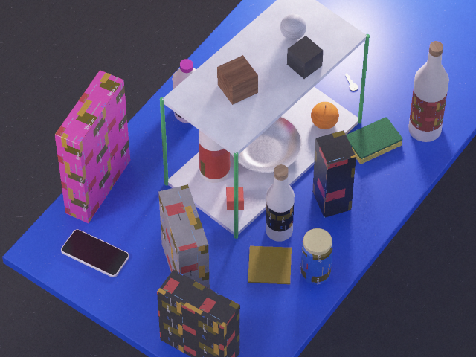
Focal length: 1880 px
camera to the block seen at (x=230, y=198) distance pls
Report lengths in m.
4.14m.
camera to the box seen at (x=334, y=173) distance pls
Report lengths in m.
4.04m.
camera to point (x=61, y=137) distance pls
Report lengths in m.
3.93m.
